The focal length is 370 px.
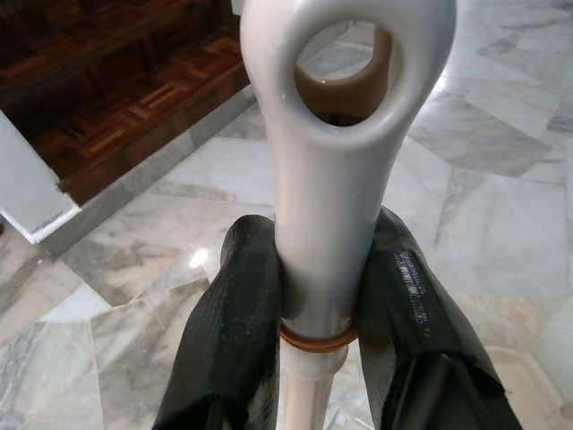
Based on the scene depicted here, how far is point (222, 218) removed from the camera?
1.076 m

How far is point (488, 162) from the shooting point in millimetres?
1121

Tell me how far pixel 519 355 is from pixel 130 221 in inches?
41.86

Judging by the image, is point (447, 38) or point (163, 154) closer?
point (447, 38)

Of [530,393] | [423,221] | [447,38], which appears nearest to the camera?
[447,38]

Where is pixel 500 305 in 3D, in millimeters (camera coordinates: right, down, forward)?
(494, 215, 843)

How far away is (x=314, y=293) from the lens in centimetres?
8.0

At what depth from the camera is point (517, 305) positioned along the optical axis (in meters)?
0.840

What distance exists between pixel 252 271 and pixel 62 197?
109.1 centimetres

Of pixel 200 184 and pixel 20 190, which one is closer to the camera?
pixel 20 190

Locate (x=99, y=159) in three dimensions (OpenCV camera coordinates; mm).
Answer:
(-530, -153, 1022)

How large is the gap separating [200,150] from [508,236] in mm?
989

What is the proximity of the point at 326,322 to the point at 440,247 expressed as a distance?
944mm

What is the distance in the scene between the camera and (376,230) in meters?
0.084

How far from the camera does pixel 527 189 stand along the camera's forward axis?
1.039 meters

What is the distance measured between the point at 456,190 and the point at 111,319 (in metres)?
1.000

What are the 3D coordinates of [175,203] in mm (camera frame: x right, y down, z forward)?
(-352, -30, 1132)

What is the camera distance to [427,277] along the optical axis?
0.224 feet

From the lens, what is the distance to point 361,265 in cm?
7.7

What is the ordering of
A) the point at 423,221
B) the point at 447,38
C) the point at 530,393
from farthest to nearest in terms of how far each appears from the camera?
the point at 423,221
the point at 530,393
the point at 447,38

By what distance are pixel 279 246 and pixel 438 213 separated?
3.365 ft

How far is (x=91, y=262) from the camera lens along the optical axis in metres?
1.018
